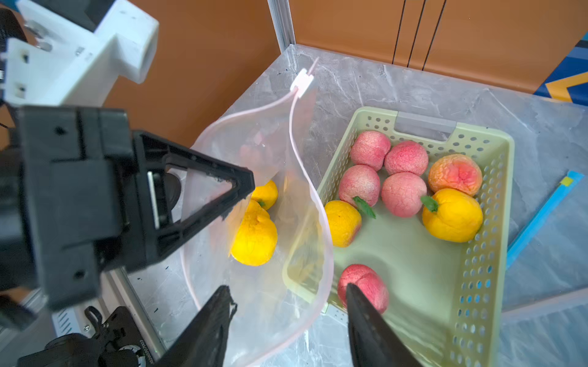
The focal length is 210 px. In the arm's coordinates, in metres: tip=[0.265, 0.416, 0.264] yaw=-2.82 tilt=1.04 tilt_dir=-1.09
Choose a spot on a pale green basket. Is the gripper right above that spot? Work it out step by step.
Pale green basket: pixel (486, 253)
Going straight down, the gripper lands at: (330, 310)
Offset right in the picture ≈ 0.186 m
Offset up in the picture ≈ 0.052 m
Picture right, in the arm's axes = (cos(yaw), sin(yaw)) = (cos(-2.82), sin(-2.82)) = (-0.949, -0.316)
Picture up, in the arm's axes = (-sin(yaw), cos(yaw)) = (0.316, -0.949)
Move = offset right × picture right + offset up × picture up = 0.186 × (-0.949, -0.316) + 0.052 × (0.316, -0.949) = (-0.160, -0.108) m
Goal = tip + move = (0.265, 0.416) + (-0.160, -0.108) = (0.105, 0.308) m
Length of the move = √((-0.160)² + (-0.108)²) = 0.193 m
Lined up (within 0.02 m)? 0.193 ≥ 0.02, so no
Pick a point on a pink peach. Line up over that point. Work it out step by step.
Pink peach: pixel (366, 276)
Going straight down, the gripper lands at: (330, 310)
Offset right in the picture ≈ 0.051 m
Offset up in the picture ≈ 0.034 m
Picture right, in the arm's axes = (cos(yaw), sin(yaw)) = (cos(-2.82), sin(-2.82)) = (-0.949, -0.316)
Picture up, in the arm's axes = (-sin(yaw), cos(yaw)) = (0.316, -0.949)
Move = offset right × picture right + offset up × picture up = 0.051 × (-0.949, -0.316) + 0.034 × (0.316, -0.949) = (-0.038, -0.048) m
Goal = tip + move = (0.265, 0.416) + (-0.038, -0.048) = (0.227, 0.368) m
Length of the move = √((-0.038)² + (-0.048)²) = 0.061 m
Already lined up (within 0.02 m)? 0.061 ≥ 0.02, so no
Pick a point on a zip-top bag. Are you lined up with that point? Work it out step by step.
Zip-top bag: pixel (273, 317)
Going straight down, the gripper lands at: (330, 310)
Offset right in the picture ≈ -0.086 m
Offset up in the picture ≈ -0.008 m
Picture right, in the arm's axes = (cos(yaw), sin(yaw)) = (cos(-2.82), sin(-2.82)) = (-0.949, -0.316)
Picture up, in the arm's axes = (-sin(yaw), cos(yaw)) = (0.316, -0.949)
Move = offset right × picture right + offset up × picture up = -0.086 × (-0.949, -0.316) + (-0.008) × (0.316, -0.949) = (0.079, 0.035) m
Goal = tip + move = (0.265, 0.416) + (0.079, 0.035) = (0.344, 0.451) m
Length of the move = √(0.079² + 0.035²) = 0.086 m
Lined up (within 0.02 m)? 0.086 ≥ 0.02, so no
